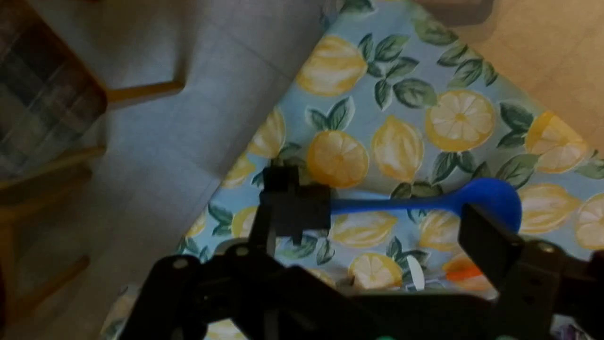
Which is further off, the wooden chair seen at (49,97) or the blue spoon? The wooden chair is the farther one.
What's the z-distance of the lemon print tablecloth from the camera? Around 40.2 cm.
